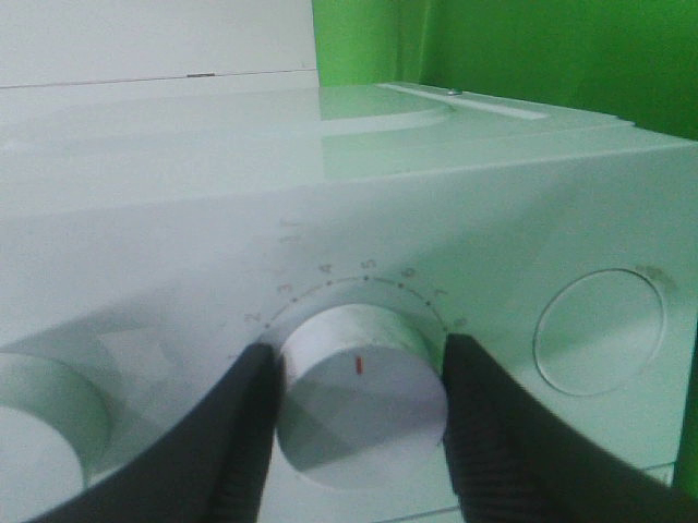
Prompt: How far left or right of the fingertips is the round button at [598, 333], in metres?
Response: The arm's lateral step to align the jaws with the round button at [598, 333] is 0.059 m to the right.

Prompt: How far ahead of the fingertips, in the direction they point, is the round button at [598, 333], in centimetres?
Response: The remaining forward travel before the fingers are even with the round button at [598, 333] is 1.1 cm.

